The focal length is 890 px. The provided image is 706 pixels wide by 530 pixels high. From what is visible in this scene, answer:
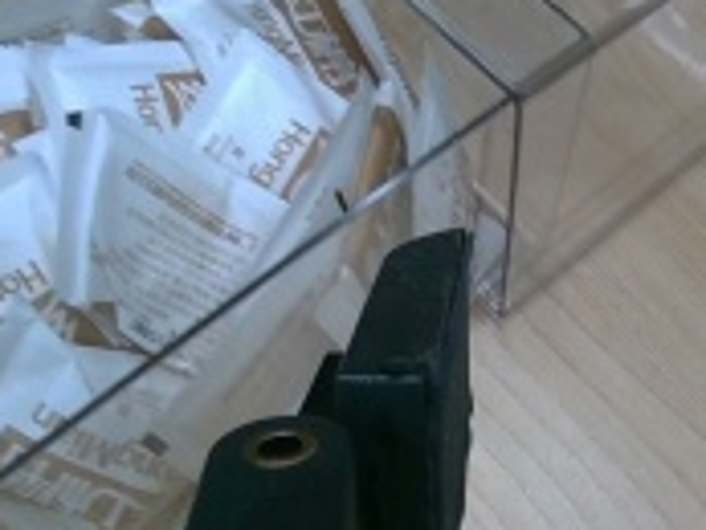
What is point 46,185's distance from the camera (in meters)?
0.213

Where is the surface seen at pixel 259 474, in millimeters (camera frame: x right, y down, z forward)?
(-7, 16, 70)

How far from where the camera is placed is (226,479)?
0.228 ft

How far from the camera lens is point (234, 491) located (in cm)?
6.8

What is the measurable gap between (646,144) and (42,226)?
0.601 feet

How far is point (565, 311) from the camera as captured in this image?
10.46 inches

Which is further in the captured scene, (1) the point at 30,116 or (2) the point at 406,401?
(1) the point at 30,116

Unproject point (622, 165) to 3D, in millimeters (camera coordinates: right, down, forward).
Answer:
(90, -33, 285)

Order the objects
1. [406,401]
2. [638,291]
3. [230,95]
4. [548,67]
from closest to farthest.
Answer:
[406,401], [548,67], [230,95], [638,291]

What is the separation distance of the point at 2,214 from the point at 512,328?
0.452 feet

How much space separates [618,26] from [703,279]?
4.62 inches

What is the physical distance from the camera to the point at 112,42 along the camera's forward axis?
0.930 ft

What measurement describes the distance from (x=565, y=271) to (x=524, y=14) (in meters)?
0.107

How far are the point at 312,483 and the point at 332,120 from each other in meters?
0.181

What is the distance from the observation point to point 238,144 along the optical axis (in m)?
0.232

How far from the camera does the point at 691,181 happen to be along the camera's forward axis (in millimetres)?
281

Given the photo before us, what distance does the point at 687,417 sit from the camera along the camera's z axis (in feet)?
0.806

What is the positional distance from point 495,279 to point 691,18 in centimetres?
9.0

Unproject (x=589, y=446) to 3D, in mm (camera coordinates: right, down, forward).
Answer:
(67, 52, 246)

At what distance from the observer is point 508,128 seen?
18.0 cm

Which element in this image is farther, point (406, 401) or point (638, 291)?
point (638, 291)

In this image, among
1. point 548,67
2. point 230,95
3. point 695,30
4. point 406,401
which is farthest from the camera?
point 230,95
